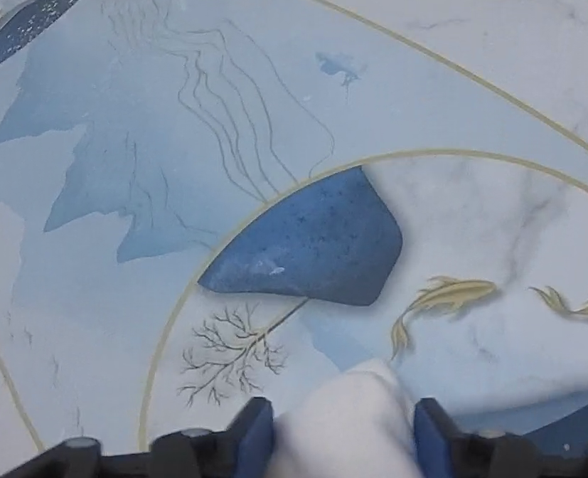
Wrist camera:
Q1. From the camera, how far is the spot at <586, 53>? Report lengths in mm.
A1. 271 millimeters.

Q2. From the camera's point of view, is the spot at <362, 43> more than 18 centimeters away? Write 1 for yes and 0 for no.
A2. 1

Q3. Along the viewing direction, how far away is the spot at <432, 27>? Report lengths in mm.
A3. Looks like 304 millimeters.

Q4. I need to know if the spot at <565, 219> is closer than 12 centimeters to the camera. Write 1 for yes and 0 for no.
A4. 0

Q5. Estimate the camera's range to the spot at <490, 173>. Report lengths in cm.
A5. It's roughly 24.2 centimeters from the lens.

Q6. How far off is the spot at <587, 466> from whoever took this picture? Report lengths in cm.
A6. I'd estimate 7.7 centimeters.

